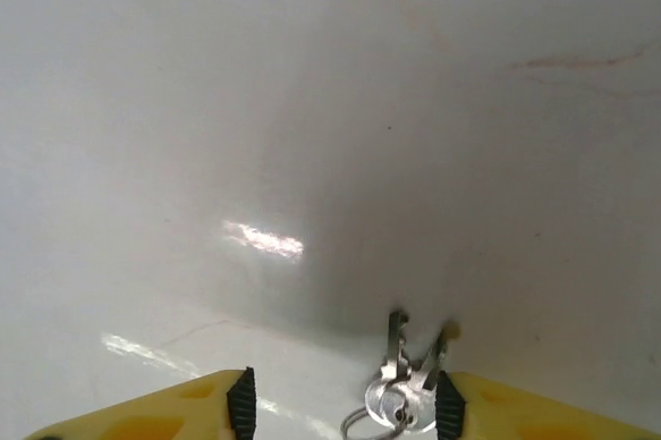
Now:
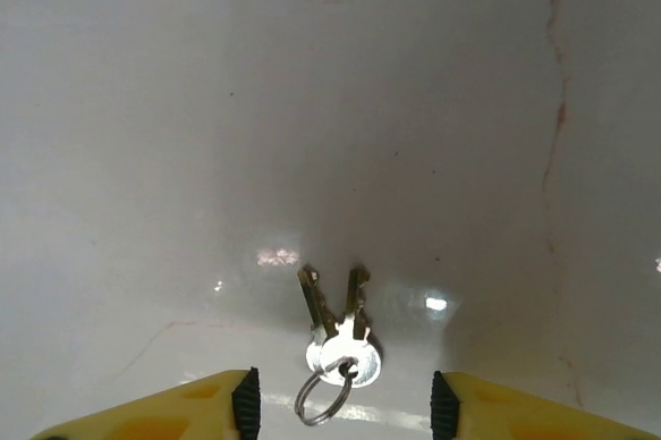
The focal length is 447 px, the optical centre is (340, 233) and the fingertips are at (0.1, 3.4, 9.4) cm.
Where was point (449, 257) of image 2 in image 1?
[547, 338]
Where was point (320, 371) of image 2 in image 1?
[375, 409]
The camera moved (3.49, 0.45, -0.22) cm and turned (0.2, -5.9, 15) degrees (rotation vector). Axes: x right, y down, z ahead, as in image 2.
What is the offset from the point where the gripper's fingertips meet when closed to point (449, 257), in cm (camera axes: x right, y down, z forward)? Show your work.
Same point in image 1: (547, 338)
Lens distortion: small
Corrected for the turn = (547, 338) rotated by (-0.2, 5.9, -15) degrees = (628, 279)
Disparity in x = 628 - 449 = 179 px
Pixels from centre = 628 - 340 = 288 px
Depth = (focal length × move right - pixels from centre × move ahead) / disparity = (447 × 3.49 - 288 × (-0.22)) / 179 = (1560.03 - (-63.36)) / 179 = 1623.39 / 179 = 9.1 cm
Right of the camera = (x - centre x) × depth / focal length = (449 - 340) × 9.1 / 447 = 2.2 cm
Down from the camera = (y - centre y) × depth / focal length = (257 - 233) × 9.1 / 447 = 0.5 cm
From the fingertips = (right, down, depth) - fingertips = (2.2, 0.5, 9.1) - (0.1, 3.4, 9.4) = (2.1, -2.9, -0.3) cm
Between the fingers? no
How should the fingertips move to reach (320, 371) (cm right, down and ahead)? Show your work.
Same point in image 1: (375, 409)
Lens distortion: small
Corrected for the turn = (375, 409) rotated by (-0.2, 5.9, -15) degrees = (467, 393)
Disparity in x = 467 - 320 = 147 px
Pixels from centre = 467 - 340 = 127 px
Depth = (focal length × move right - pixels from centre × move ahead) / disparity = (447 × 3.49 - 127 × (-0.22)) / 147 = (1560.03 - (-27.94)) / 147 = 1587.97 / 147 = 10.8 cm
Right of the camera = (x - centre x) × depth / focal length = (320 - 340) × 10.8 / 447 = -0.5 cm
Down from the camera = (y - centre y) × depth / focal length = (371 - 233) × 10.8 / 447 = 3.3 cm
From the fingertips = (right, down, depth) - fingertips = (-0.5, 3.3, 10.8) - (0.1, 3.4, 9.4) = (-0.6, -0.1, 1.4) cm
Between the fingers? maybe
